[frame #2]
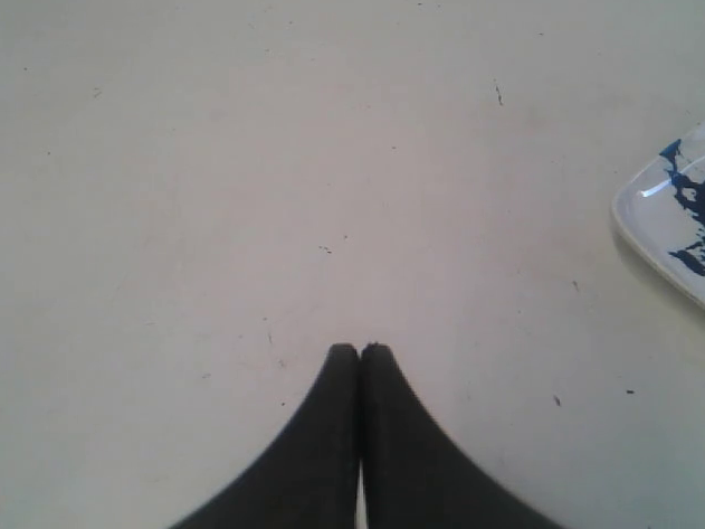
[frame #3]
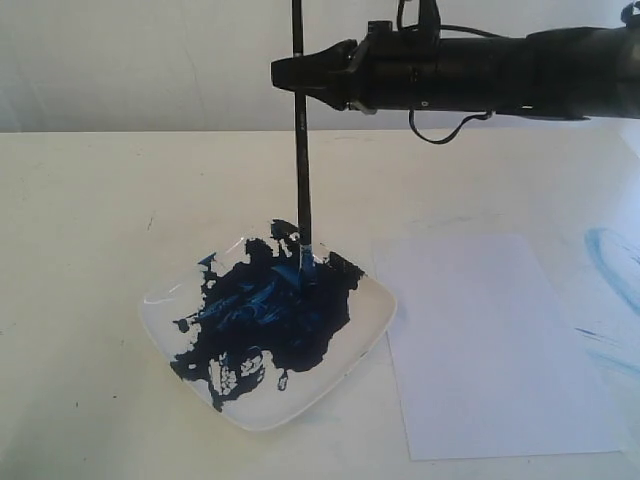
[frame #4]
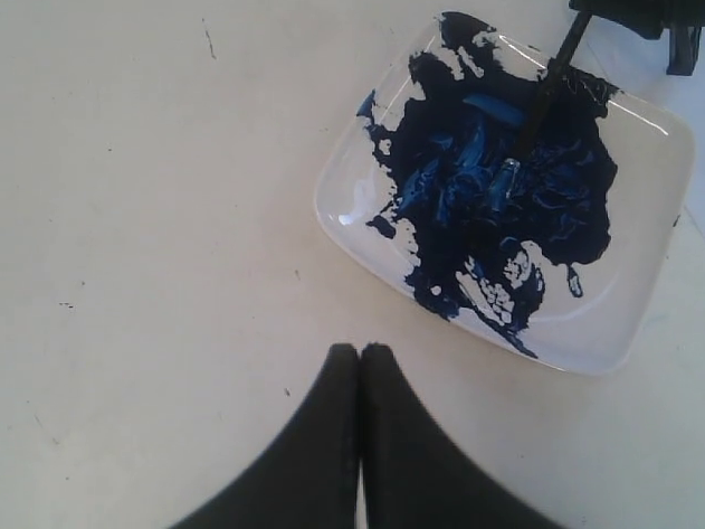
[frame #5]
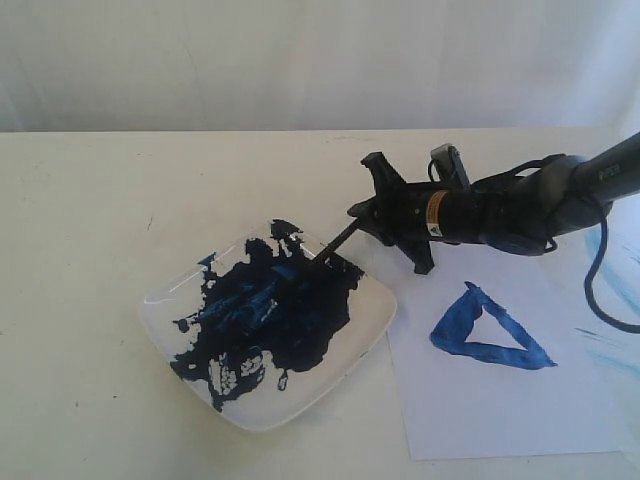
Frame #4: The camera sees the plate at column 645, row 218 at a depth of 41.0 cm.
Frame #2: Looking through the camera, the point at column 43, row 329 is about 26.3 cm away.
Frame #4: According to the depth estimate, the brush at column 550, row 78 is 43.4 cm from the camera.
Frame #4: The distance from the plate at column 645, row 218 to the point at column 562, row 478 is 19.8 cm.
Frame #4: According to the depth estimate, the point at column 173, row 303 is 35.9 cm from the camera.
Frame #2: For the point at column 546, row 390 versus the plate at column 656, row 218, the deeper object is the plate at column 656, row 218.
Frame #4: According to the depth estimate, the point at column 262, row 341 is 35.6 cm from the camera.
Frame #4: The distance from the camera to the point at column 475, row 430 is 34.7 cm.
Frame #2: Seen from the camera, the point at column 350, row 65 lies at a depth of 36.1 cm.
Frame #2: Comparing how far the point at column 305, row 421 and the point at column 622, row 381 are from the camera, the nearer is the point at column 305, row 421.
